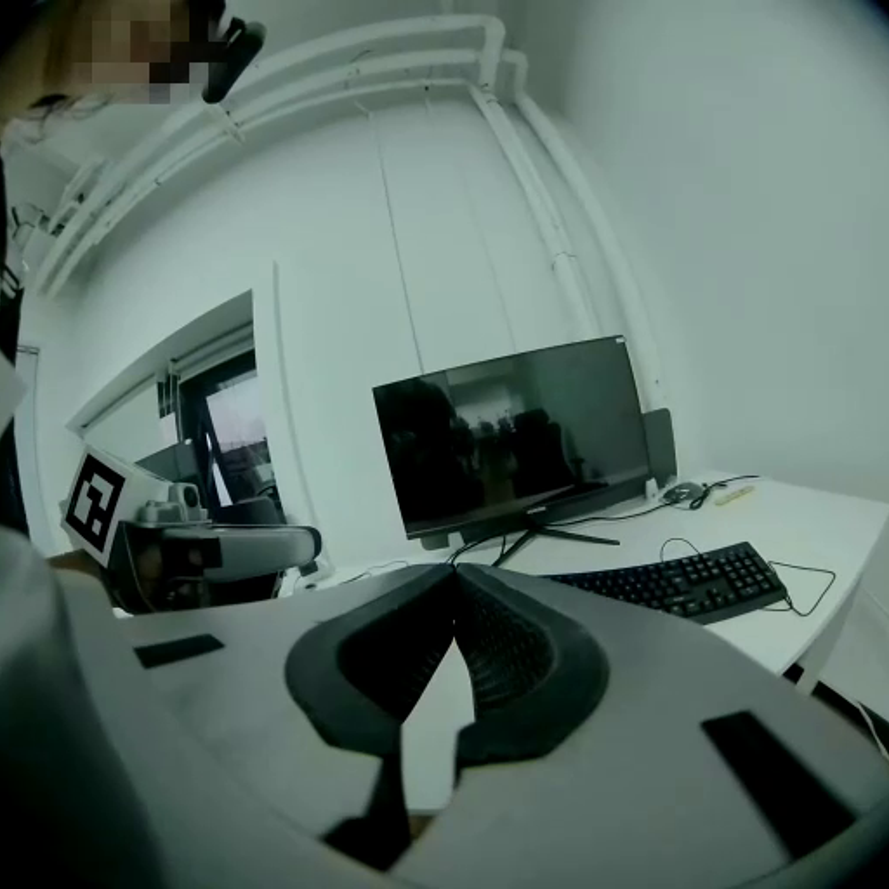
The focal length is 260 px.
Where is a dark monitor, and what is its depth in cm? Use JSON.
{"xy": [493, 445], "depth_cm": 58.5}
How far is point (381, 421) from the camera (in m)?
0.59
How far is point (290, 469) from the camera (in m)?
0.80
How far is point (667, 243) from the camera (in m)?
0.71
